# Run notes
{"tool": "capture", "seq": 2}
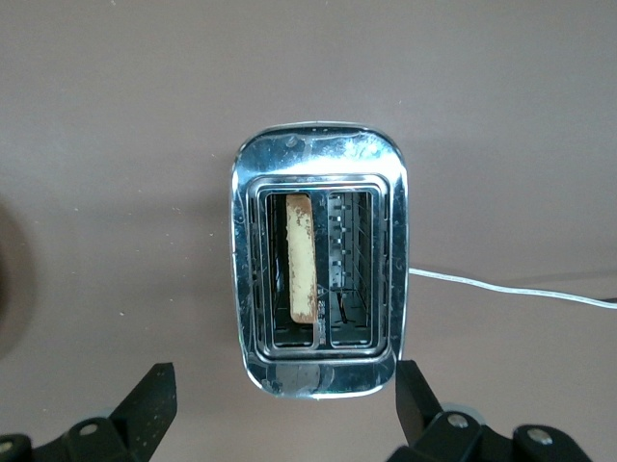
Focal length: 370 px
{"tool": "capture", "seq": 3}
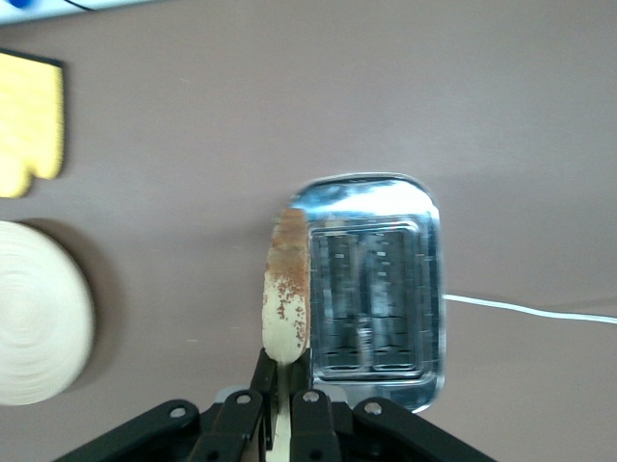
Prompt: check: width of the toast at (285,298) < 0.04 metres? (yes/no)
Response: yes

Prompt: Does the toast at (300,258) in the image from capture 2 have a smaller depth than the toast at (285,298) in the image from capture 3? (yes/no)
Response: no

